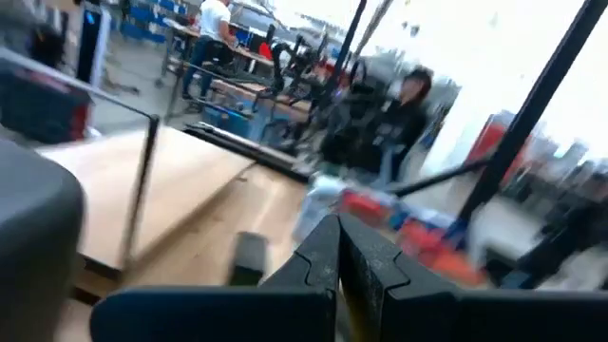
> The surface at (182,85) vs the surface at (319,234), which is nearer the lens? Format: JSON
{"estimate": "surface at (319,234)"}
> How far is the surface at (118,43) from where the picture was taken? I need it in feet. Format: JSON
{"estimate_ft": 12.5}
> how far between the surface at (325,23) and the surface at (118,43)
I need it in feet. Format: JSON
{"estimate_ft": 8.7}
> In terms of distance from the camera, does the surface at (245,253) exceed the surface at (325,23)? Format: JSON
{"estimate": false}
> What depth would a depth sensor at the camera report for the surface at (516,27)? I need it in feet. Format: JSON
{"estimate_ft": 8.8}
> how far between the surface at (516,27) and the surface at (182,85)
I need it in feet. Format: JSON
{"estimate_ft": 11.0}
